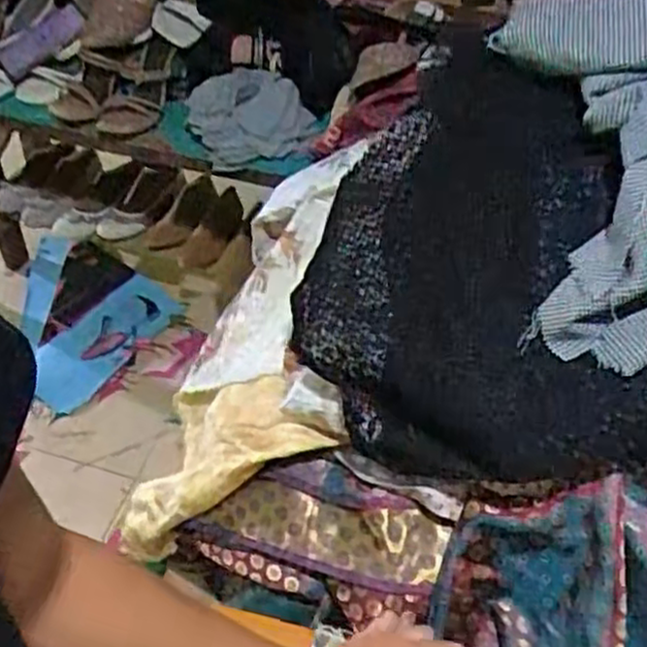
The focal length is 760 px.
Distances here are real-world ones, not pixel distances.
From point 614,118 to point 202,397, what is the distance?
587mm

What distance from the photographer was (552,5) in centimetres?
69.3

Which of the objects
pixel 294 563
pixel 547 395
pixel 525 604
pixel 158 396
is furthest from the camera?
pixel 158 396

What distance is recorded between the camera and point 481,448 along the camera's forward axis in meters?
0.64

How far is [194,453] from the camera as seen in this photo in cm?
98.1

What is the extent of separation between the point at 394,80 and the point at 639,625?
30.06 inches

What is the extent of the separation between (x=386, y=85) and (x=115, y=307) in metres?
1.06

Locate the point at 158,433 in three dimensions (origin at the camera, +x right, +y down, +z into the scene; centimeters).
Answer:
(-35.9, 23.9, 164.3)

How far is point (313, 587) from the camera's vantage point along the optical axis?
2.601 ft

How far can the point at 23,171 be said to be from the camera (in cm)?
197.2

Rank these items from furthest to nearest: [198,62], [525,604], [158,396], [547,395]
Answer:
[158,396]
[198,62]
[525,604]
[547,395]

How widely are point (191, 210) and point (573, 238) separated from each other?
4.450 feet

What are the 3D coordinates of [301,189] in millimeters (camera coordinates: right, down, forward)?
(-30, -177, 1021)

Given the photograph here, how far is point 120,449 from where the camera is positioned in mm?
1623

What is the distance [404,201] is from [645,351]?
0.841 ft

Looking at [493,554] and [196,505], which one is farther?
[196,505]

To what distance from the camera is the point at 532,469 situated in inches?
24.76

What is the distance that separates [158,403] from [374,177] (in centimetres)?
105.4

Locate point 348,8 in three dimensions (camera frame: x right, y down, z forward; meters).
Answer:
(0.041, -0.519, 1.286)

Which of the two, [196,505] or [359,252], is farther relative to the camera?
[196,505]

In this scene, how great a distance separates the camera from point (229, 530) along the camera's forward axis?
2.695 ft

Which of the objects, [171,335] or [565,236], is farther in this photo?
[171,335]

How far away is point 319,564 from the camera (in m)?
0.75
